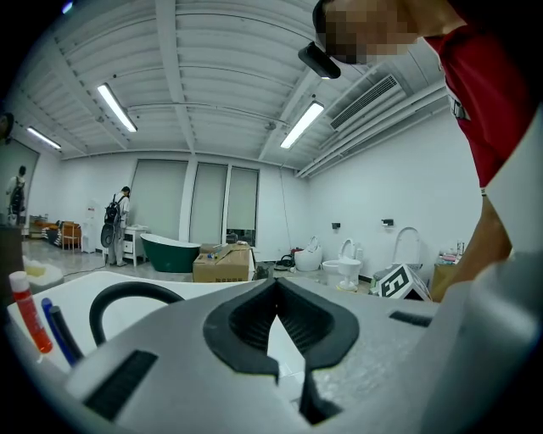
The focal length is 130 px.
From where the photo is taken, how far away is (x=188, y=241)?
2.817 metres

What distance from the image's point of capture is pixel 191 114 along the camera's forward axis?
1.833 meters

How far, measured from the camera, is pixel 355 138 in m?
1.991

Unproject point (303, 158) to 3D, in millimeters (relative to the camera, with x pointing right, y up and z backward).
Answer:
(874, 1686, -3464)

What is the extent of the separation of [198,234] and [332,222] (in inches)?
134.48

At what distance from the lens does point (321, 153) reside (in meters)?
2.991

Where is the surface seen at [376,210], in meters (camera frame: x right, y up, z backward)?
(1.923, 0.103, -2.008)

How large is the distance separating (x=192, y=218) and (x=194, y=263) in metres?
1.864

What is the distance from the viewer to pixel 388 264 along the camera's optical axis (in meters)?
1.684

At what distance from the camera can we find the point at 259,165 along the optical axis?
3575mm

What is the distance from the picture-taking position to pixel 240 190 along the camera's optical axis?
3.390m

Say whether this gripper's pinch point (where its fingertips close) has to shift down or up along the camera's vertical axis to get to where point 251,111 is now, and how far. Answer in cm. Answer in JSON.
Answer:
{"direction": "up", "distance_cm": 196.6}

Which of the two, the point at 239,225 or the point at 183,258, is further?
the point at 239,225

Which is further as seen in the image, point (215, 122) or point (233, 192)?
point (233, 192)

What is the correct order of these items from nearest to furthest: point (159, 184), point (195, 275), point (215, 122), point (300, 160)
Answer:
point (195, 275), point (215, 122), point (159, 184), point (300, 160)

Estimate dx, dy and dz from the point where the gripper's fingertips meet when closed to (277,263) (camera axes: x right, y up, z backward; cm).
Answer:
(9.4, -117.9, -310.7)

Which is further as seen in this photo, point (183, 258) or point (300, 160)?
point (300, 160)

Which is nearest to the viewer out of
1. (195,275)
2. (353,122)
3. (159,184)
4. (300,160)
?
(195,275)

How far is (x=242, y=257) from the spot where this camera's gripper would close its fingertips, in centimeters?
172.0

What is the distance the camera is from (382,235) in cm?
186.2

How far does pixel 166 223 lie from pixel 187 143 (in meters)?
2.011

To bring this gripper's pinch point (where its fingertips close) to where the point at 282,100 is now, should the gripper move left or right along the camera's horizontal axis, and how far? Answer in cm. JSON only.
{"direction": "right", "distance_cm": 14.0}

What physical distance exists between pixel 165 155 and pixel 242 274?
11.874 feet

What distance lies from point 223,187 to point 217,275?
2.395m

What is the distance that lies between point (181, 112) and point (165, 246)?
245.8 centimetres

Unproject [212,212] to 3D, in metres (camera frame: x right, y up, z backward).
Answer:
(-1.565, 0.098, -3.122)

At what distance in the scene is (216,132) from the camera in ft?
8.021
